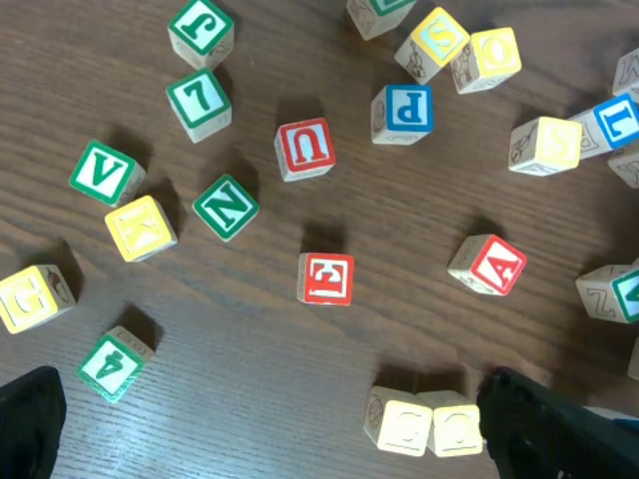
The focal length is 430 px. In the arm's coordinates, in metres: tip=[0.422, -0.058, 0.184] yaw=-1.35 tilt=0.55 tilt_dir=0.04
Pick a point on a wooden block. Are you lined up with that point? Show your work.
Wooden block: at (397, 421)
Spot straight below the gripper: (235, 314)
Offset right in the picture ≈ 0.096 m
Offset up in the picture ≈ -0.061 m
Picture right, in the arm's axes = (cos(yaw), sin(yaw)) = (cos(-1.35), sin(-1.35)) = (0.219, -0.976)
Picture up, in the arm's axes = (-sin(yaw), cos(yaw)) = (0.976, 0.219)
Move = offset right × picture right + offset up × picture up = 0.096 × (0.219, -0.976) + (-0.061) × (0.976, 0.219) = (-0.039, -0.107) m
New position = tip + move = (0.422, -0.058) + (-0.039, -0.107) = (0.383, -0.165) m
Distance to move = √((-0.039)² + (-0.107)²) = 0.114 m
Lined up (within 0.02 m)? 0.114 ≥ 0.02, so no
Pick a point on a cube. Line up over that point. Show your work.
Cube: at (113, 363)
Spot straight below the gripper: (235, 314)
Offset right in the picture ≈ -0.070 m
Offset up in the picture ≈ -0.026 m
Picture right, in the arm's axes = (cos(yaw), sin(yaw)) = (cos(-1.35), sin(-1.35)) = (0.219, -0.976)
Picture up, in the arm's axes = (-sin(yaw), cos(yaw)) = (0.976, 0.219)
Move = offset right × picture right + offset up × picture up = -0.070 × (0.219, -0.976) + (-0.026) × (0.976, 0.219) = (-0.041, 0.063) m
New position = tip + move = (0.422, -0.058) + (-0.041, 0.063) = (0.381, 0.005) m
Distance to move = √((-0.041)² + 0.063²) = 0.075 m
Lined up already (within 0.02 m)? 0.075 ≥ 0.02, so no
